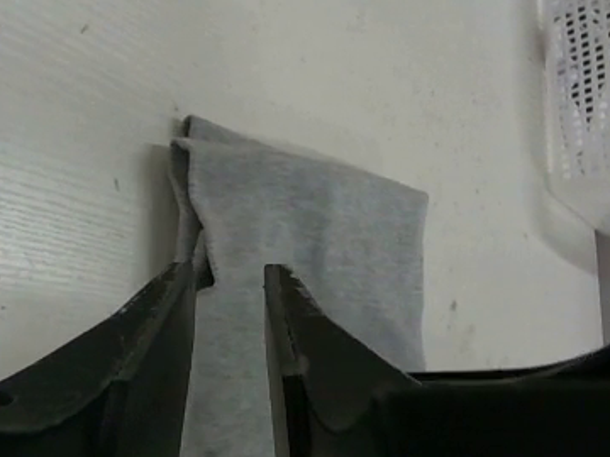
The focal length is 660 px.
What's the distance to pixel <598, 242> from the camera position? Give it in mm. Reply in plain English. -> I'd say 864 mm.
Camera distance of pixel <512, 324>? Give it in mm. Reply in plain English. -> That's 574 mm.
What's the z-distance of pixel <580, 16> from the camera? Give it in mm. Reply in plain English. -> 701 mm.
In three-dimensional space, how far apart are pixel <277, 110> and pixel <488, 445>? Give it in mm. Reply in plain English. -> Around 329 mm, point to point.
